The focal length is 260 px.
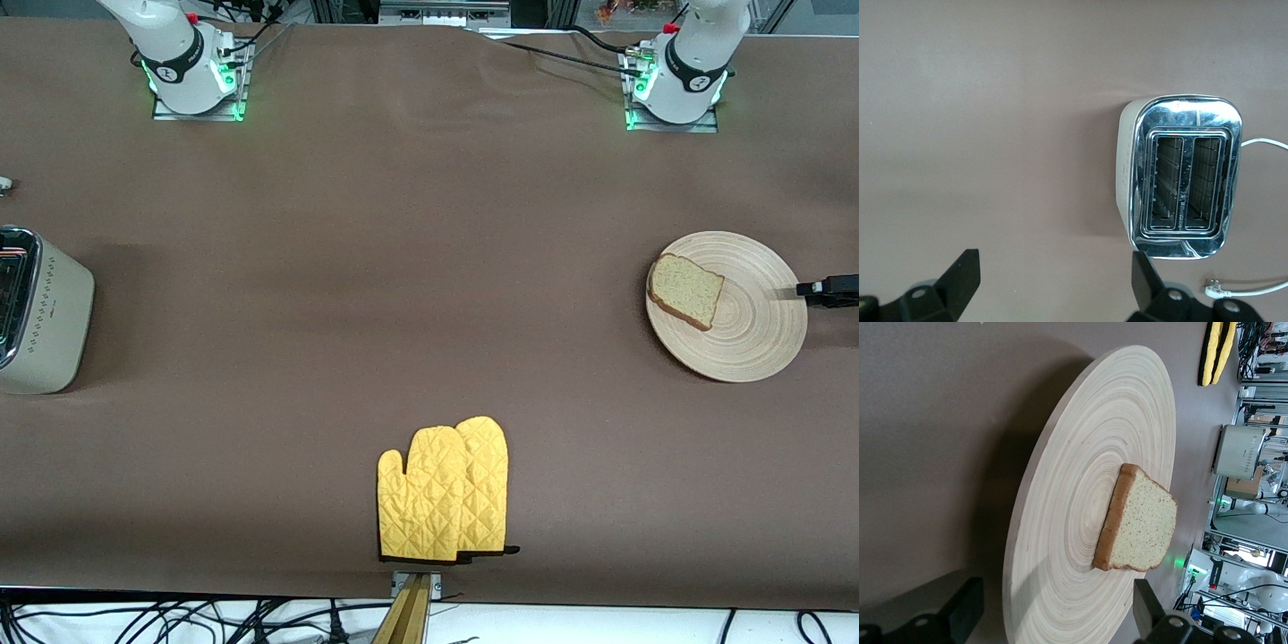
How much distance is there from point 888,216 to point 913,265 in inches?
5.19

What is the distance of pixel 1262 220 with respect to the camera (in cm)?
57.0

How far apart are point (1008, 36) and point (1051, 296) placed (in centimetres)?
59.0

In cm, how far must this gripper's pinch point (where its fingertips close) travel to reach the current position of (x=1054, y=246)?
45.4

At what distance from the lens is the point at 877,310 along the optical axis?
0.333 feet

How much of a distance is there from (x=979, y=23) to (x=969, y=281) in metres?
0.510

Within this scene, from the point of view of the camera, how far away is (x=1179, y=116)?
0.351 metres

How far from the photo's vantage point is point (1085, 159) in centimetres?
55.1

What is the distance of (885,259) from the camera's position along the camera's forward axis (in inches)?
24.05

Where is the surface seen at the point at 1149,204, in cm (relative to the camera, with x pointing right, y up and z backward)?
(11.0, -6.3, -38.2)

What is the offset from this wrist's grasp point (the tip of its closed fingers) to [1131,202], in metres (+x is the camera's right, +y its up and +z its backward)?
(0.094, 0.000, -0.222)

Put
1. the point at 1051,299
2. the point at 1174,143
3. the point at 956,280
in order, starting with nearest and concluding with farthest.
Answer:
the point at 956,280, the point at 1174,143, the point at 1051,299

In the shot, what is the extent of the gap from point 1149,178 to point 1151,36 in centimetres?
29.8

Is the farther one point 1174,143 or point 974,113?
point 974,113

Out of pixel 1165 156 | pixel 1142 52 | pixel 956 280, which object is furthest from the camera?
pixel 1142 52

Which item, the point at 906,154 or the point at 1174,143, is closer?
the point at 1174,143

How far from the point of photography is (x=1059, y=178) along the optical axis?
561mm

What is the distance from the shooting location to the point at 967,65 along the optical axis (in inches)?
20.33

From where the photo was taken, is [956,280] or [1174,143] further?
[1174,143]

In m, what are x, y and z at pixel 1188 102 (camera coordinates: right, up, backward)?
(0.153, 0.081, -0.348)

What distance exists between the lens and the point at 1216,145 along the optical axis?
369 millimetres

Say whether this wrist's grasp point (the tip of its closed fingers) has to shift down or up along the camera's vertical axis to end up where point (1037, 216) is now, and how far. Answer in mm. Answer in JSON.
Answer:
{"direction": "down", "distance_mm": 61}

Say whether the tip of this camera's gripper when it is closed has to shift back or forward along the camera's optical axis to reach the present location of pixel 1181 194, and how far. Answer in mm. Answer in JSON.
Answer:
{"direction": "forward", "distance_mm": 217}

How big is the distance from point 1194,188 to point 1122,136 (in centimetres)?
15.1

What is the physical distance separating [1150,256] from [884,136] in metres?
0.581

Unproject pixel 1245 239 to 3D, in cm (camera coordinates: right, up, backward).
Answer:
(38.4, -17.5, -58.0)

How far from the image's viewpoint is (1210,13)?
48.8cm
